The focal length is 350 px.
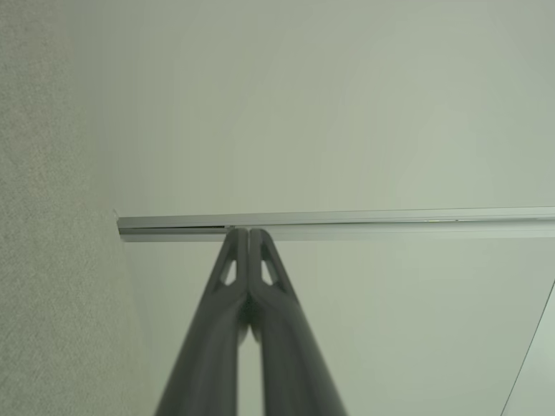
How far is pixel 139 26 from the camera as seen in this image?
1.960ft

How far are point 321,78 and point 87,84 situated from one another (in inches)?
16.93

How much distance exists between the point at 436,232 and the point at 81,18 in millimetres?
818

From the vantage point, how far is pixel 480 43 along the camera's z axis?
63.6 cm

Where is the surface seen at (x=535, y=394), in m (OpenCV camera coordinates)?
(0.734, 0.532, 1.003)

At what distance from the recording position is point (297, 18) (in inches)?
23.90

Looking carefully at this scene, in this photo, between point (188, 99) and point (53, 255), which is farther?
point (188, 99)

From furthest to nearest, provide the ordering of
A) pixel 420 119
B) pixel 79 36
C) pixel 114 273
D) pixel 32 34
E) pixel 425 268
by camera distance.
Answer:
1. pixel 425 268
2. pixel 420 119
3. pixel 79 36
4. pixel 114 273
5. pixel 32 34

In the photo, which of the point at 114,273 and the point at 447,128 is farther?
the point at 447,128

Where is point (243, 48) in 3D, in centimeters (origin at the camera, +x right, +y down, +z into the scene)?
(-5.9, -28.4, 62.2)

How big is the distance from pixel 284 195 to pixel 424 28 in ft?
1.290

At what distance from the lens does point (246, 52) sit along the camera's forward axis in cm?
62.5

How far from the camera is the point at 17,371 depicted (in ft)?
0.700

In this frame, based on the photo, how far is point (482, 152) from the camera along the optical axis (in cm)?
72.5

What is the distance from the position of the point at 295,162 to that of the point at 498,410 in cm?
99.0

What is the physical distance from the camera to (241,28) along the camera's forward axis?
1.998 ft

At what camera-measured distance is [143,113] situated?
25.96 inches

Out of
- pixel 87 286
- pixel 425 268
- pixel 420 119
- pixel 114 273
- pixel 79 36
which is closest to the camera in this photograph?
pixel 87 286

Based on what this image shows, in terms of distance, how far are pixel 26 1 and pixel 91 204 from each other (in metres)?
0.181

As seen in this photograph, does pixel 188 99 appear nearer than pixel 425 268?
Yes

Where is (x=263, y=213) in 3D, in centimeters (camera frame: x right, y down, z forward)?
(-3.0, 1.1, 76.8)

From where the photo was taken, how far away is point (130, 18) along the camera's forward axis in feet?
1.941

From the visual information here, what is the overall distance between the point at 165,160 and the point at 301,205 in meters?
0.300
